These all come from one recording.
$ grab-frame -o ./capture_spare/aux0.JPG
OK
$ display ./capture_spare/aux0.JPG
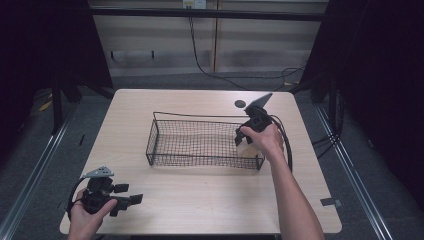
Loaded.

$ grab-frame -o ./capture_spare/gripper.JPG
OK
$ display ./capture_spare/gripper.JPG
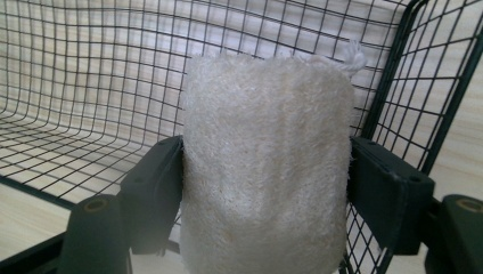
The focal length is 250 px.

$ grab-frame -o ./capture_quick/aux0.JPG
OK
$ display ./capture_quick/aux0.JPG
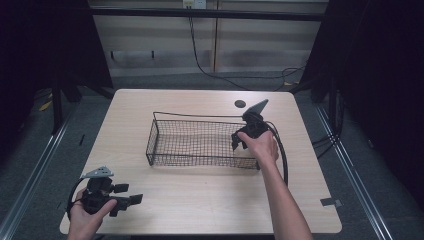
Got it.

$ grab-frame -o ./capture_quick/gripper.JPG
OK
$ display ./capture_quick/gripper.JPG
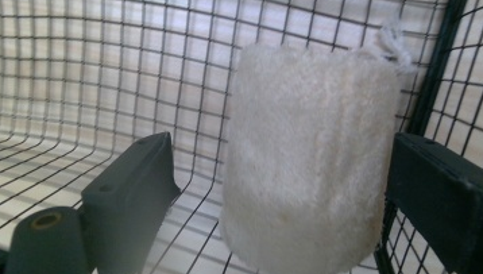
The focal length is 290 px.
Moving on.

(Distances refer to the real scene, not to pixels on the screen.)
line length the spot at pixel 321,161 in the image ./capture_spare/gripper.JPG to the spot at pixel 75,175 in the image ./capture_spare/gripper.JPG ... 0.245 m
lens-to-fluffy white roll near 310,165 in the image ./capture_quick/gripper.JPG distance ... 0.093 m
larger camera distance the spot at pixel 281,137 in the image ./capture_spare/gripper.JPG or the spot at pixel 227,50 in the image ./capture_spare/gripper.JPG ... The spot at pixel 227,50 in the image ./capture_spare/gripper.JPG
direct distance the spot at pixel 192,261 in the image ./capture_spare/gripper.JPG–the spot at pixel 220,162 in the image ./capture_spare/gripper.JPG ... 0.039 m
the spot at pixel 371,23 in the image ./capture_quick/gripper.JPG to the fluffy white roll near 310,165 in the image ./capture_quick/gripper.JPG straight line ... 0.082 m
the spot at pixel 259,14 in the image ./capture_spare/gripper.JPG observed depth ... 0.164 m
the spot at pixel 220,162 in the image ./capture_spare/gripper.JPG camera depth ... 0.080 m
